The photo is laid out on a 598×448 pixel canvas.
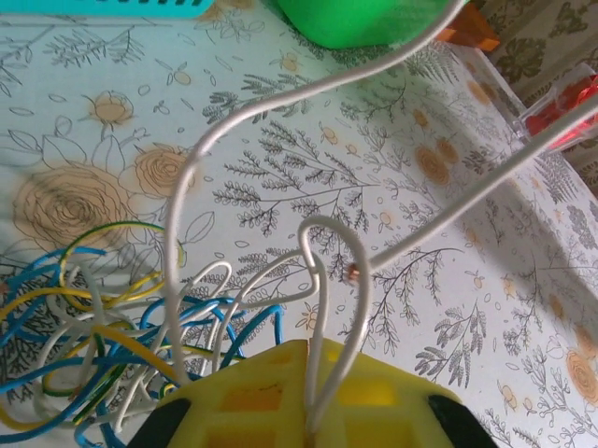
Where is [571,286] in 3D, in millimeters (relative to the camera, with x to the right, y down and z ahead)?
(256, 58, 342)

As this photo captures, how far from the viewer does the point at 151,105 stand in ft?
0.594

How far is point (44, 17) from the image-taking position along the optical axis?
0.561 ft

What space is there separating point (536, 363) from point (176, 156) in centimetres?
27.5

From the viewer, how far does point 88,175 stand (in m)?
0.149

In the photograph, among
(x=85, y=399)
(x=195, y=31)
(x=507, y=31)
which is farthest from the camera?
(x=507, y=31)

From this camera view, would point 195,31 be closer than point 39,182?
No

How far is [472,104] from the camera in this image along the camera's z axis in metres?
0.423

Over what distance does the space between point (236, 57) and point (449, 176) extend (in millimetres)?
198

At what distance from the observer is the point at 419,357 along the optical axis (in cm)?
19.9

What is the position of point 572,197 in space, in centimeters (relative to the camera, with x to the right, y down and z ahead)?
(34.7, -3.5, 46.2)

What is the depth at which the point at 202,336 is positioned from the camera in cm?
14.4

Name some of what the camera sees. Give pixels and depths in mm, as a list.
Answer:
- tabletop [467, 309]: 241 mm

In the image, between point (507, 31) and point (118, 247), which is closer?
point (118, 247)

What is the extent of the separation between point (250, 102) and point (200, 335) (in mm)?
142

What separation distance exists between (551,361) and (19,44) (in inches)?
14.72

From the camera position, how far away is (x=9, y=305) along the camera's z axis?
4.36 inches

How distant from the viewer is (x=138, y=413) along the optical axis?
0.397 ft
